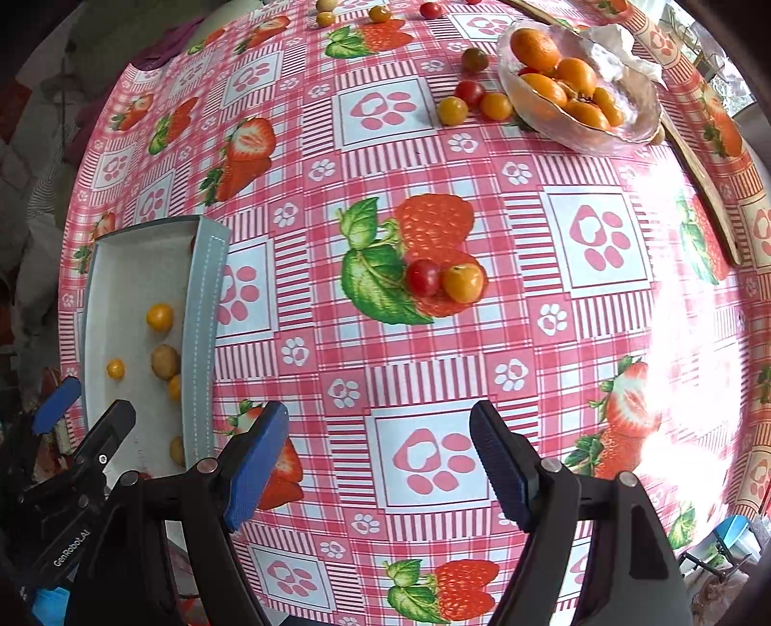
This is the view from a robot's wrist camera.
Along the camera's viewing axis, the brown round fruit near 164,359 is 182 mm out.
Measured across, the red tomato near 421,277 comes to 19 mm.
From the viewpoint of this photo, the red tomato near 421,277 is 153 mm away.
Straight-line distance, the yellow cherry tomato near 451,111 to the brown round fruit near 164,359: 269 mm.
